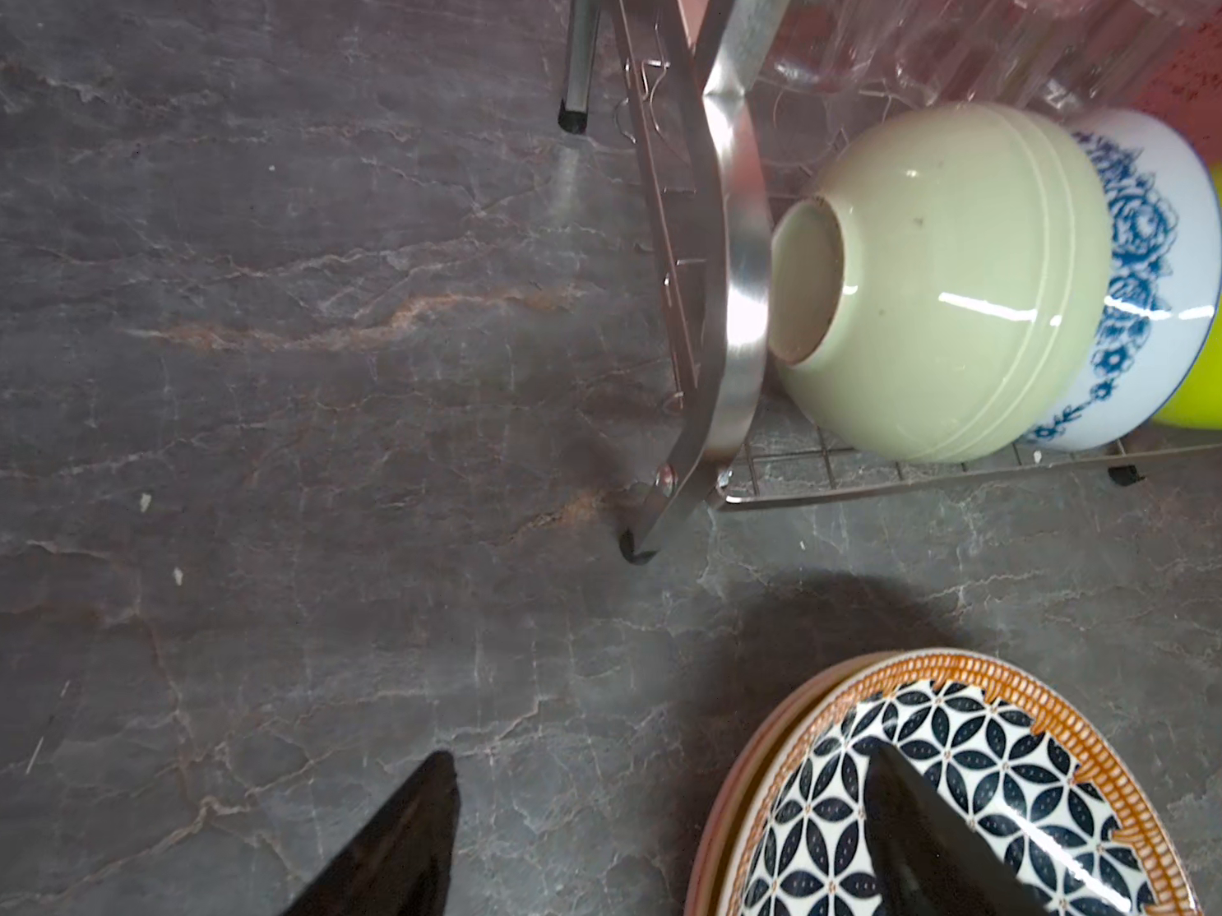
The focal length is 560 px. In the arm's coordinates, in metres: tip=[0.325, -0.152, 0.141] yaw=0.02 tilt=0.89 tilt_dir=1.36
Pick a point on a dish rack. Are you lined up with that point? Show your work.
Dish rack: at (692, 20)
Spot straight below the gripper: (561, 739)
Gap right in the image ≈ 0.003 m
Gap up in the image ≈ 0.149 m
Image right, in the arm's axes = (cos(yaw), sin(yaw)) = (cos(0.02), sin(0.02)) = (1.000, 0.020)
Image up, in the arm's axes = (-sin(yaw), cos(yaw)) = (-0.020, 1.000)
Move = gap right * image right + gap up * image up = 0.003 * (1.000, 0.020) + 0.149 * (-0.020, 1.000) = (0.000, 0.149) m
New position = tip + move = (0.325, -0.152) + (0.000, 0.149) = (0.325, -0.003) m
Length of the move = sqrt(0.000^2 + 0.149^2) = 0.149 m
Lined up (within 0.02 m)? 0.149 >= 0.02, so no
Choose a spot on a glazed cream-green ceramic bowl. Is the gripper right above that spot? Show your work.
Glazed cream-green ceramic bowl: at (944, 242)
Spot straight below the gripper: (561, 739)
Gap right in the image ≈ 0.075 m
Gap up in the image ≈ 0.117 m
Image right, in the arm's axes = (cos(yaw), sin(yaw)) = (cos(0.02), sin(0.02)) = (1.000, 0.020)
Image up, in the arm's axes = (-sin(yaw), cos(yaw)) = (-0.020, 1.000)
Move = gap right * image right + gap up * image up = 0.075 * (1.000, 0.020) + 0.117 * (-0.020, 1.000) = (0.073, 0.119) m
New position = tip + move = (0.325, -0.152) + (0.073, 0.119) = (0.398, -0.033) m
Length of the move = sqrt(0.073^2 + 0.119^2) = 0.140 m
Lined up (within 0.02 m)? 0.140 >= 0.02, so no
